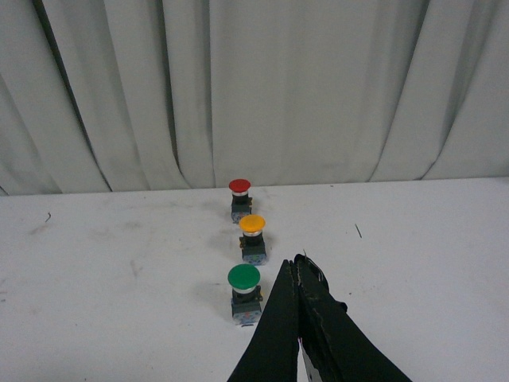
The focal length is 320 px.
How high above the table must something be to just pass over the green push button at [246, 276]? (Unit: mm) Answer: 78 millimeters.
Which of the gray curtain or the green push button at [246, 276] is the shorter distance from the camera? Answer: The green push button.
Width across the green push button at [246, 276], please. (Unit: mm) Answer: 37 millimeters.
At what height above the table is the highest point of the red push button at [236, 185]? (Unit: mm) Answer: 78 millimeters.
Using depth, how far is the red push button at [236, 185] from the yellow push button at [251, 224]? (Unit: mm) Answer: 109 millimeters.
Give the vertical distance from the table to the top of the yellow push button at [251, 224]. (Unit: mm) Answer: 76 millimeters.
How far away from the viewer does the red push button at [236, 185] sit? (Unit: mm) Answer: 549 millimeters.
